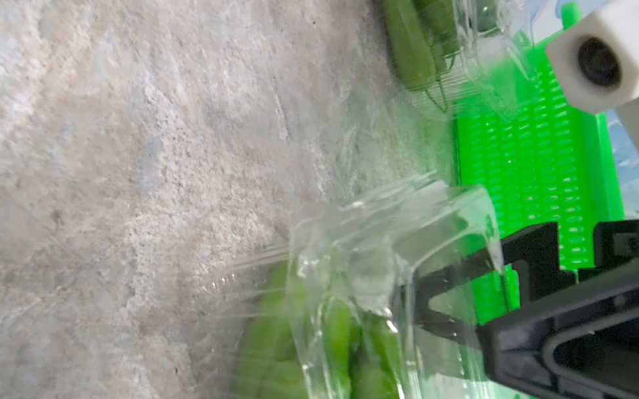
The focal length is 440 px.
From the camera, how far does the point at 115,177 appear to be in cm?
12.8

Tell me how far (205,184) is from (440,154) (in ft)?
0.968

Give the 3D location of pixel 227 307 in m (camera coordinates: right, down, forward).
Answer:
(-0.035, 0.039, 0.163)

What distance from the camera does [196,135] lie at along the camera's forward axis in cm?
16.4

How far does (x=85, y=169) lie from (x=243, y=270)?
76 mm

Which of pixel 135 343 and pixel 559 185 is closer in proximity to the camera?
pixel 135 343

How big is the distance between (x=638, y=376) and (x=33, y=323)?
0.549ft

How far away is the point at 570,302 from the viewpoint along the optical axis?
0.448 ft

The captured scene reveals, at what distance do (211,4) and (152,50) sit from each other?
4.4 cm

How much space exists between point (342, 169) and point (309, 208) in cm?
4.5

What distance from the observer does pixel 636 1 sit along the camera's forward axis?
0.595 ft

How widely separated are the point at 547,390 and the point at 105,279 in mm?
125

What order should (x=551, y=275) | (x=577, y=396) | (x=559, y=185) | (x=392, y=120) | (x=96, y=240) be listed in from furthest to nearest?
(x=559, y=185) → (x=392, y=120) → (x=551, y=275) → (x=577, y=396) → (x=96, y=240)

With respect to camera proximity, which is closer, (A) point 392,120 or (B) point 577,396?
(B) point 577,396

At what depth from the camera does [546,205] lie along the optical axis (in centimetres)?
39.5

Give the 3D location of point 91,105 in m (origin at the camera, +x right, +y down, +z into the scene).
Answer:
(-0.070, -0.028, 0.125)

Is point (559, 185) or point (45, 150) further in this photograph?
point (559, 185)

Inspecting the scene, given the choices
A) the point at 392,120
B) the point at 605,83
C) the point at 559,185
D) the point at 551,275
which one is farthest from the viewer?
the point at 559,185

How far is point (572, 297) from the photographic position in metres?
0.138

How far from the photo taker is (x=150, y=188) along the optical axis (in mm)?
140

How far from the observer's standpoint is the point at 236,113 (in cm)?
18.8

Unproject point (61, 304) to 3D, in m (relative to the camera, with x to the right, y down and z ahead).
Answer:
(-0.070, 0.027, 0.105)

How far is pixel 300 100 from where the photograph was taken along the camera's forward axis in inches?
9.27
